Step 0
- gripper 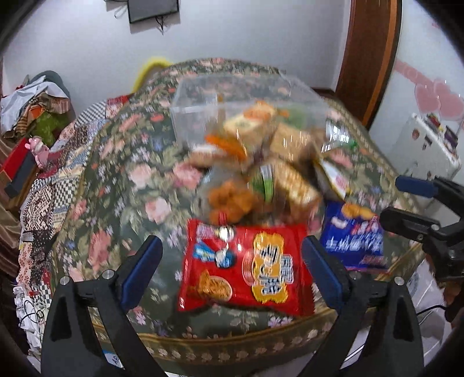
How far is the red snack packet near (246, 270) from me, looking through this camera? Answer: ~13.6 cm
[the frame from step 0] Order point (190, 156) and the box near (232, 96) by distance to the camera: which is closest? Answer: Point (190, 156)
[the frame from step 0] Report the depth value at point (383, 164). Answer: ~27.0 cm
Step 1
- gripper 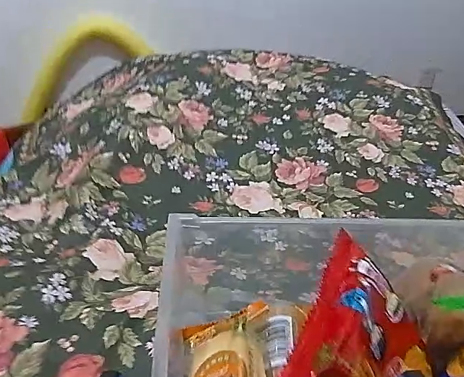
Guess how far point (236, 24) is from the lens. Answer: ~145.8 cm
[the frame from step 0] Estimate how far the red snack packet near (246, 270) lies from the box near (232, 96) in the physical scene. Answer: ~34.7 cm
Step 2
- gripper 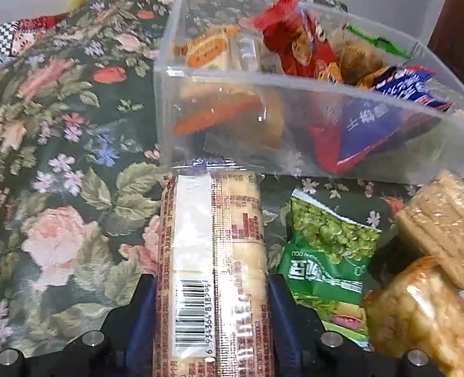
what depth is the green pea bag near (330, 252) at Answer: ~14.2 cm
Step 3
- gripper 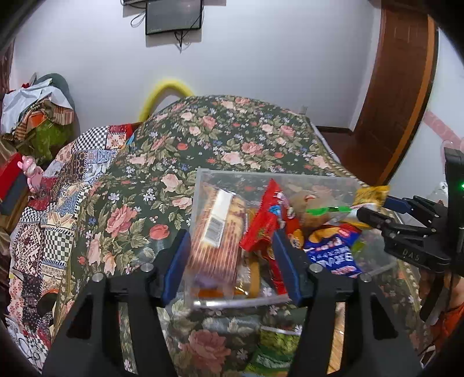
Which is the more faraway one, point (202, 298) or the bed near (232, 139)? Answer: The bed near (232, 139)
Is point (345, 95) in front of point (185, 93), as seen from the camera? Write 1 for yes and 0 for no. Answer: 0
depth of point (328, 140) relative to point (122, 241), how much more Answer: ~154.0 cm
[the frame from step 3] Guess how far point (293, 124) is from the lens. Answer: ~58.6 cm
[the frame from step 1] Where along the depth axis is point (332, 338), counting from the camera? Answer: ~16.1 cm
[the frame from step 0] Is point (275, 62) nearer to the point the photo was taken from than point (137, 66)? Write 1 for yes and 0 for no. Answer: 0
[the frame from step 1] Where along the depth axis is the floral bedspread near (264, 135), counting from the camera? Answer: ~56.3 cm
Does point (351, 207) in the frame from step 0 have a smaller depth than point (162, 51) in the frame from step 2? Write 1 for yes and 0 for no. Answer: 0
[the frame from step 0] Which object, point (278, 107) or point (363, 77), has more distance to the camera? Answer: Point (363, 77)
